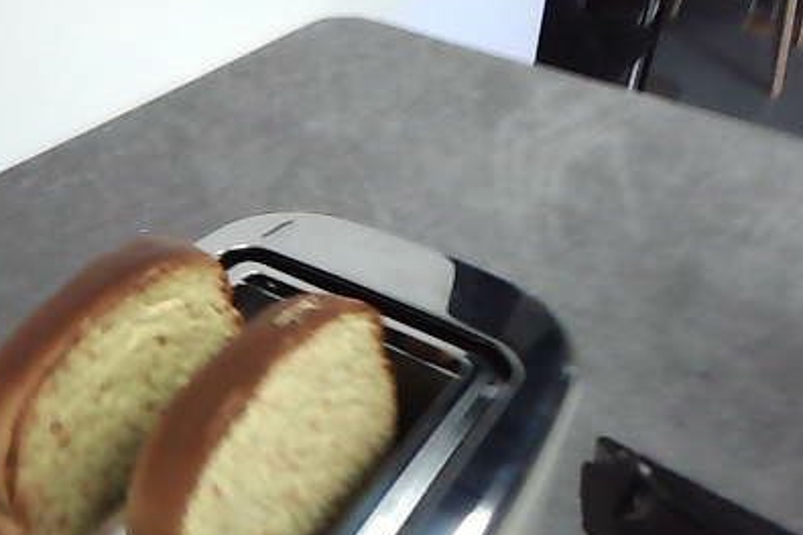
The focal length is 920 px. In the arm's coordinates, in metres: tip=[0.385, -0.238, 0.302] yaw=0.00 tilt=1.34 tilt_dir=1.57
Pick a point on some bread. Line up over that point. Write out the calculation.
Bread: pixel (279, 468)
Spot straight below the gripper: below the picture
Error right in the picture ~ -0.002 m
Error up in the picture ~ 0.085 m
Picture right, in the arm's axes = (cos(yaw), sin(yaw)) = (cos(0.00), sin(0.00)) = (1.000, 0.000)
Picture up, in the arm's axes = (-sin(yaw), cos(yaw)) = (0.000, 1.000)
Move = error right * picture right + error up * picture up = -0.002 * (1.000, 0.000) + 0.085 * (0.000, 1.000) = (-0.002, 0.085) m
Goal = tip + move = (0.385, -0.238) + (-0.002, 0.085) = (0.383, -0.153) m
Length of the move = sqrt((-0.002)**2 + 0.085**2) = 0.085 m
Lined up before moving (within 0.02 m)? 0.085 >= 0.02, so no
